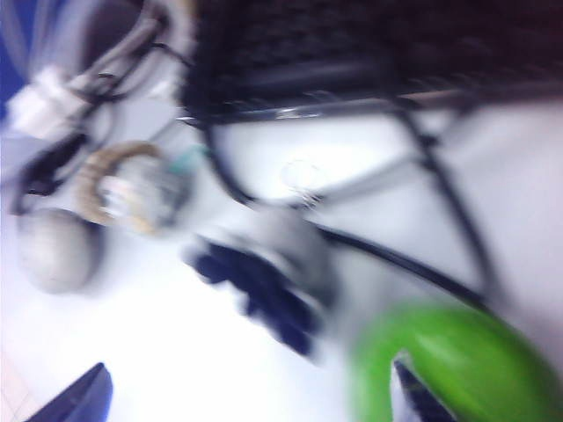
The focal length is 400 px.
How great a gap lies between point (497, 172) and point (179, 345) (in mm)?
225

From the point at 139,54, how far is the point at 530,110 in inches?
14.14

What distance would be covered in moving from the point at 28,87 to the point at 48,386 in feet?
0.943

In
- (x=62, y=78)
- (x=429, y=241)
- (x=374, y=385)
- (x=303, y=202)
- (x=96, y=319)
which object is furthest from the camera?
(x=62, y=78)

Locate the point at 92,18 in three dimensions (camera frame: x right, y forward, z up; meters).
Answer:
(-0.187, 0.389, 0.185)

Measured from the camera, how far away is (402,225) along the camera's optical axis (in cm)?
23.1

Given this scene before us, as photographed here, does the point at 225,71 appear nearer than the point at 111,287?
Yes

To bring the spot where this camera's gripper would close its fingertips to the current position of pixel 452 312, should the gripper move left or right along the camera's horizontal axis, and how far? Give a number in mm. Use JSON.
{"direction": "right", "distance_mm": 78}

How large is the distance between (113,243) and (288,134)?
0.176 meters

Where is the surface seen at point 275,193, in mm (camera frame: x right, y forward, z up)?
(-8, 279, 11)

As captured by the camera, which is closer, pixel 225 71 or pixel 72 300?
pixel 225 71

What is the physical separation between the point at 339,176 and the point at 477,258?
0.313 ft

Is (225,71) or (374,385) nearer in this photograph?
(374,385)

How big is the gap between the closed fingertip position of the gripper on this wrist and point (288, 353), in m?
0.148

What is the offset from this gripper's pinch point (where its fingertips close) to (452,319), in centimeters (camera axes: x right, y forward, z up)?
(7.7, 6.8, -0.8)

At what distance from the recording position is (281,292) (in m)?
0.204

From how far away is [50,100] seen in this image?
0.387 metres

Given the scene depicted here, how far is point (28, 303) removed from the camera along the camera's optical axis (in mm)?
365

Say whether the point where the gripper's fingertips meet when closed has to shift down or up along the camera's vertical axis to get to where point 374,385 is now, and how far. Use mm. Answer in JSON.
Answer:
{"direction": "down", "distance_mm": 42}

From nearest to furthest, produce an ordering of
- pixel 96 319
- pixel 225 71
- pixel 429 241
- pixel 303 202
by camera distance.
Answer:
pixel 429 241
pixel 303 202
pixel 225 71
pixel 96 319

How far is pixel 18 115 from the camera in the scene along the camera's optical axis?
0.398 metres

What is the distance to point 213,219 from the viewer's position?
0.298 meters

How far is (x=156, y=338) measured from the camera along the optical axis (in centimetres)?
28.5

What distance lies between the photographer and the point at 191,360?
265mm

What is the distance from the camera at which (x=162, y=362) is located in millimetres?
275

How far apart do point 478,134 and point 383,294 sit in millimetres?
105

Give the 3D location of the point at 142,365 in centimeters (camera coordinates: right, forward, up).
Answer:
(-10.1, 28.2, -10.9)
